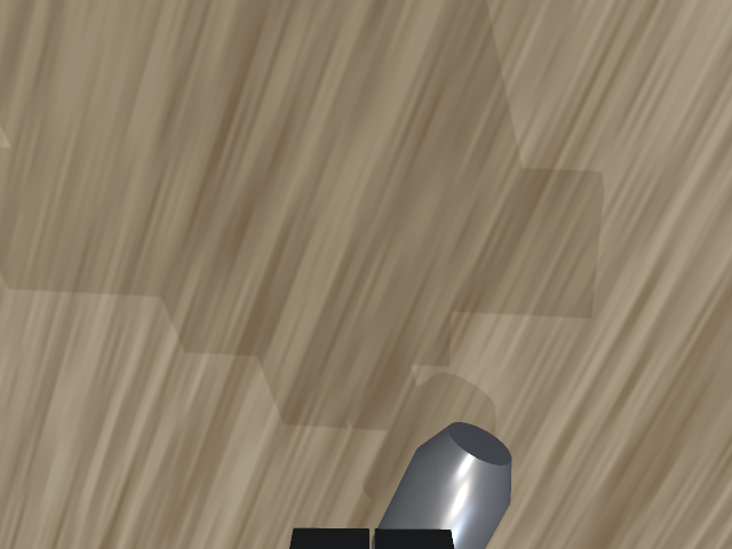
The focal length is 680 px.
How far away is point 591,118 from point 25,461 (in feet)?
0.40

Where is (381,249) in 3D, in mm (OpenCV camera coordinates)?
(3, -4, 118)

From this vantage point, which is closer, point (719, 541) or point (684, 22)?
point (684, 22)

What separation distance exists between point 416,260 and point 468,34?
0.123ft

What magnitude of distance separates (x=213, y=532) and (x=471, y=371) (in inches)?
2.40

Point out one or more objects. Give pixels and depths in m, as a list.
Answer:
- plug (454, 486): 0.110 m

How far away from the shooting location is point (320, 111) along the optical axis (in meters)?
0.11

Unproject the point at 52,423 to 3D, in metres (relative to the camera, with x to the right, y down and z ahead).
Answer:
(-0.060, 0.029, 0.131)

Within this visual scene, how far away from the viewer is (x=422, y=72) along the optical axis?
0.11m

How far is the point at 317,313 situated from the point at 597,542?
2.73 inches

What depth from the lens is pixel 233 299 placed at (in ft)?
0.40

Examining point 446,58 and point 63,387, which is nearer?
point 446,58

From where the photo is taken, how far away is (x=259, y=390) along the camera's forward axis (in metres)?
0.13

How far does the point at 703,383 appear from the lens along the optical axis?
12.0cm

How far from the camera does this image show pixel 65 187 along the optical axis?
0.389ft

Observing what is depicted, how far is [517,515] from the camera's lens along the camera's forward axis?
0.426ft

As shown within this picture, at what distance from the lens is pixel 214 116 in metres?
0.11
